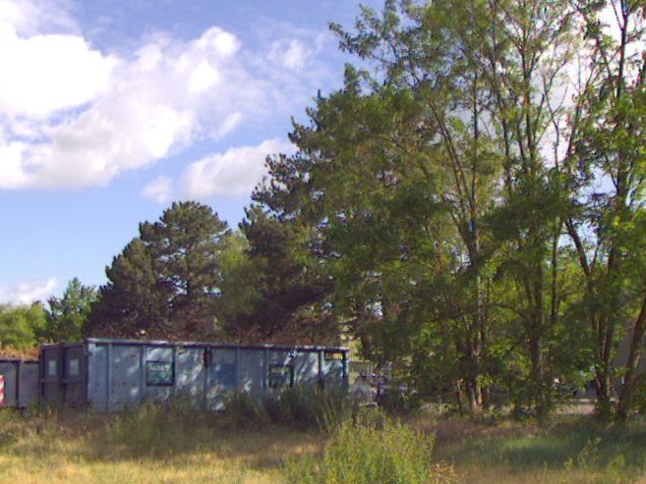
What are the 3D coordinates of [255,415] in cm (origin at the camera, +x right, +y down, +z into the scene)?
(-133, 326, 1864)

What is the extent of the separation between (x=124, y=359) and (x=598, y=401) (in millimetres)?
8960

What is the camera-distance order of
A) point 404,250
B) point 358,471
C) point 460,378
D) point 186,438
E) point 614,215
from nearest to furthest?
point 358,471, point 614,215, point 186,438, point 404,250, point 460,378

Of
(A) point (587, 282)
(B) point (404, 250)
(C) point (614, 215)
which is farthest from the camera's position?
(B) point (404, 250)

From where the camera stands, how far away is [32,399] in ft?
54.8

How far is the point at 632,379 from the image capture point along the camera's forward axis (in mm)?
16461

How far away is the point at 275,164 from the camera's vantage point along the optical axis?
60391 mm

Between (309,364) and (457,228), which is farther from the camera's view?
(309,364)

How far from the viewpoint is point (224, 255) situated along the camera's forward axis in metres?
73.8

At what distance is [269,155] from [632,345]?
4366 cm

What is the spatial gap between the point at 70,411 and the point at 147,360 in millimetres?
3156

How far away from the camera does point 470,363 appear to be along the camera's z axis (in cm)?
1708

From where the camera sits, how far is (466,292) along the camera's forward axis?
17990mm

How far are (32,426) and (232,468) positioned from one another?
215 inches

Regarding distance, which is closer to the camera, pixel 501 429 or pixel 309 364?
pixel 501 429

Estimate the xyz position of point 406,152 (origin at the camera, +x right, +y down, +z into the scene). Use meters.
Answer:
(1.64, -1.68, 19.79)

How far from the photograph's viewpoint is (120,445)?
46.9 feet

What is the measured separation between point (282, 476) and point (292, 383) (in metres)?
8.36

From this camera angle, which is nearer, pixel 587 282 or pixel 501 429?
pixel 501 429

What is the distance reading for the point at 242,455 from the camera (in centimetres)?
1304

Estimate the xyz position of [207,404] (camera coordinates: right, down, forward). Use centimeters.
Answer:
(-227, 307, 1869)

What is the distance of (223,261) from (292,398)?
5612cm

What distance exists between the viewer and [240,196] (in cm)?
5752
